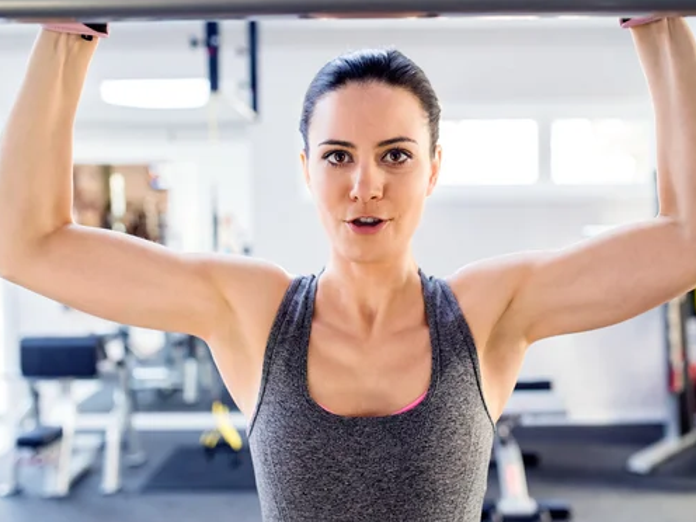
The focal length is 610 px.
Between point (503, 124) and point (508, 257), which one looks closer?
point (508, 257)

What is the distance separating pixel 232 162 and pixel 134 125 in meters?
0.78

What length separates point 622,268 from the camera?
74 cm

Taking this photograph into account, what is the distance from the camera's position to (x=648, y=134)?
14.0 ft

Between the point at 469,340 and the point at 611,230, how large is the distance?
0.76 ft

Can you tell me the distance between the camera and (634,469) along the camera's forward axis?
3.61m

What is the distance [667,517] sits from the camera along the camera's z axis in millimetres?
3047

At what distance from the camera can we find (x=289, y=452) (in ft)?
2.52

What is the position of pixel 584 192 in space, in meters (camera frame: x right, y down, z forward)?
(1.67, -0.48, 4.24)

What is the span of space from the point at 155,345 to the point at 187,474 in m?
1.20

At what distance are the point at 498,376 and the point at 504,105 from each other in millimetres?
3664

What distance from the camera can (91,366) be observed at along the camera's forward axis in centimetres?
355

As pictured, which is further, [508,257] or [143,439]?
[143,439]

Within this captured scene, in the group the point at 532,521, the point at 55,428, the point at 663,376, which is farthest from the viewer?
the point at 663,376

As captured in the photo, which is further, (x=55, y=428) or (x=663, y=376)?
(x=663, y=376)

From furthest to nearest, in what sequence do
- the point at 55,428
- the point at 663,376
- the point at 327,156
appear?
the point at 663,376
the point at 55,428
the point at 327,156

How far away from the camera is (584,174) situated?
14.1 ft

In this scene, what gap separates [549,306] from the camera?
0.81 meters

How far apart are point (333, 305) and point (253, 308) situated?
0.11 m

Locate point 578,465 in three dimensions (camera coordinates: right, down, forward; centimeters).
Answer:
(143, 127, 375)

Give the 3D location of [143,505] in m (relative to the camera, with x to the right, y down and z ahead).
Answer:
(-1.09, 1.31, 3.32)

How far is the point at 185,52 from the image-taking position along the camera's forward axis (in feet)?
13.7

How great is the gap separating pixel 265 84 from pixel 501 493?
3024 millimetres
